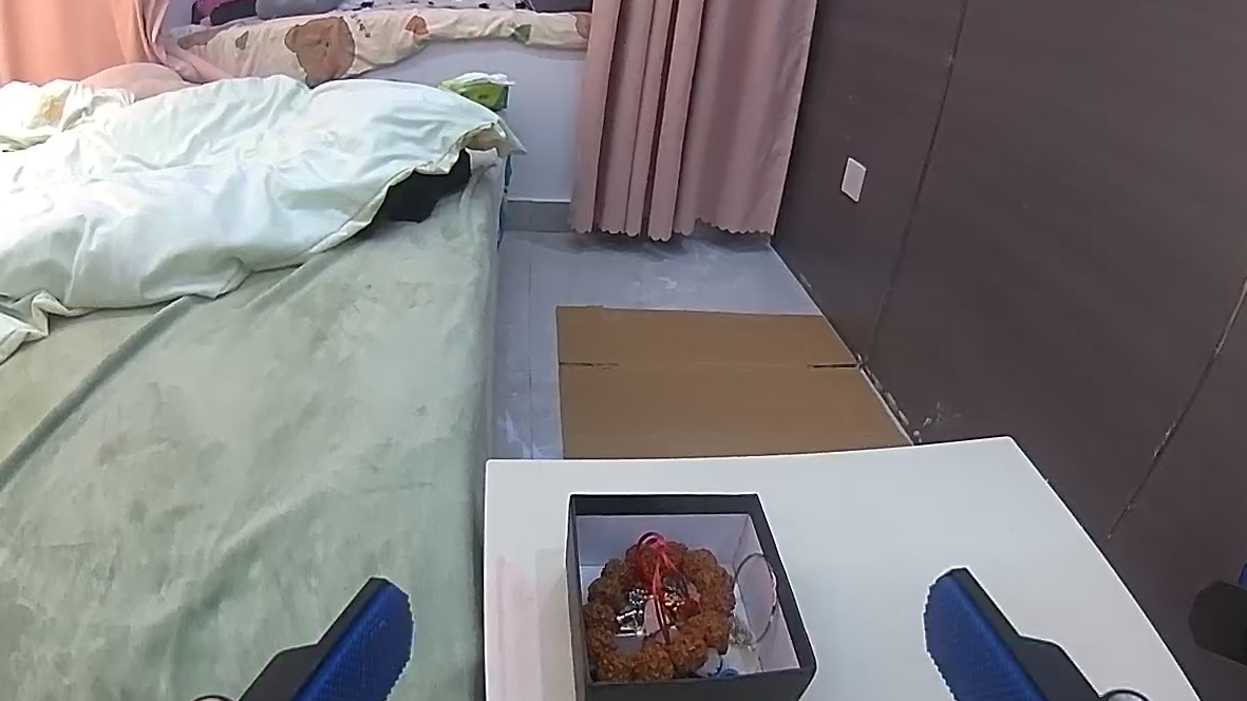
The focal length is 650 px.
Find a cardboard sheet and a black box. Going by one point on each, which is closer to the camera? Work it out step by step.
Cardboard sheet: pixel (648, 384), depth ~ 132.9 cm
Black box: pixel (731, 527), depth ~ 36.8 cm
Comparison: 36.8 < 132.9
Closer: black box
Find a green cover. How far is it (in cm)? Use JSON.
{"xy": [155, 504], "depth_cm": 33.8}
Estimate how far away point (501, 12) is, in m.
1.529
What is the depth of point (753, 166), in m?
1.773
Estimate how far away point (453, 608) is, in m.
0.343
